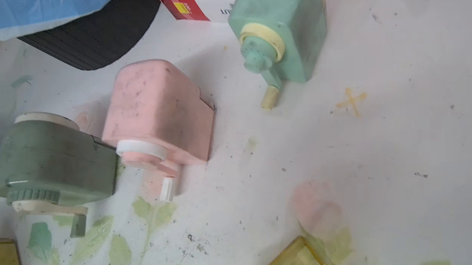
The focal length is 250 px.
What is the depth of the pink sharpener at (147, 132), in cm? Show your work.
True span ≈ 7.9 cm
Endpoints: (121, 159), (195, 84)
Apparent span = √((195 - 121)² + (159 - 84)²) = 105 px
Depth = focal length × true span / apparent span = 250 × 7.9 / 105 = 18.8 cm
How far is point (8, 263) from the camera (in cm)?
27.1
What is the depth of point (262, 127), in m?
0.234
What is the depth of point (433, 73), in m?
0.200
